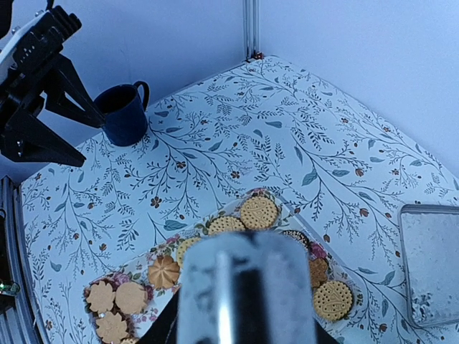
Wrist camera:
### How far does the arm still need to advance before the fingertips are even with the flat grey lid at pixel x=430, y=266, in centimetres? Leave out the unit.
10.1

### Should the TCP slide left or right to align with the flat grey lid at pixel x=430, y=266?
right

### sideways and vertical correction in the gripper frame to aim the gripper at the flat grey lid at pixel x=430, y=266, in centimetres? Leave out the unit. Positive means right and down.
(28.2, 14.0)

